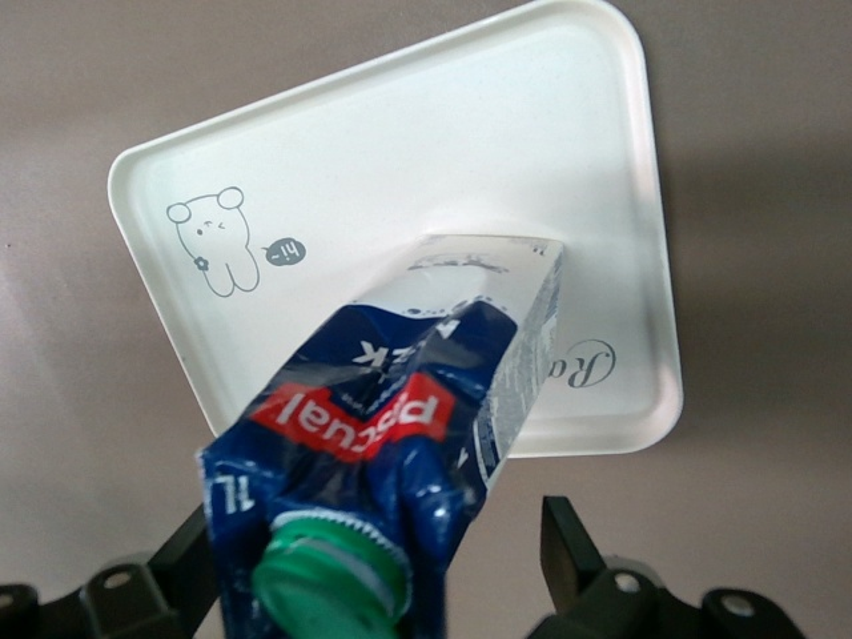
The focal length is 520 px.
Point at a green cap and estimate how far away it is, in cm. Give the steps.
Location: (326, 579)
Opposite edges: (252, 579), (406, 579)
Span in the image = 406 - 252 = 154 px
True span ~ 3.0 cm
Distance from the camera = focal length * true span / span in the image = 520 * 3.0 / 154 = 10.1 cm
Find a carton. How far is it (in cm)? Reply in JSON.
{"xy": [439, 373], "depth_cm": 12.3}
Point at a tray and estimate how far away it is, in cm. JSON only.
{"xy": [400, 173], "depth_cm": 26.5}
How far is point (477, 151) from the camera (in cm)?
24.9
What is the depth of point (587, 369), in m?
0.274
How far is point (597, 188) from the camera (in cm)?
23.9
